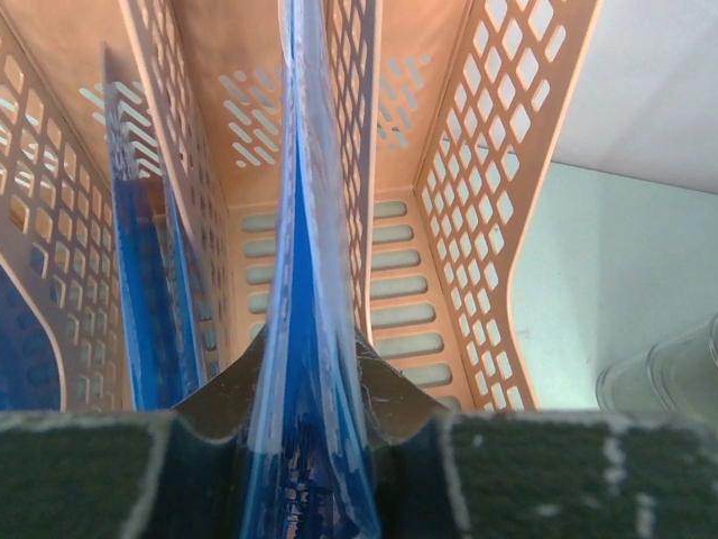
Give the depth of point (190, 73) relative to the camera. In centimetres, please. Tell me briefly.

Point (190, 73) appears at a camera distance of 26.5cm.

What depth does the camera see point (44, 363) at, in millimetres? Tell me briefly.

The estimated depth of point (44, 363) from the camera is 284mm.

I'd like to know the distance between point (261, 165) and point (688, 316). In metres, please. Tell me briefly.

The distance of point (261, 165) from point (688, 316) is about 0.348m.

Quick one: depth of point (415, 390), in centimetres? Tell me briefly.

The camera is separated from point (415, 390) by 9.1cm.

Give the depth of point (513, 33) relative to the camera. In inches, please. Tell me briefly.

From where the picture was taken, point (513, 33) is about 9.2in away.

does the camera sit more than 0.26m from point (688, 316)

Yes.

